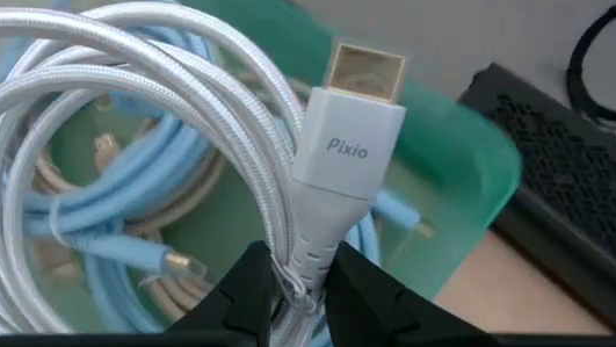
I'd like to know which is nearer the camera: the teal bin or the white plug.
It looks like the white plug is nearer.
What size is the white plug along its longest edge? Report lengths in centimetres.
Estimated 5.8 centimeters.
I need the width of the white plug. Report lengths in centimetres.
2.0 centimeters
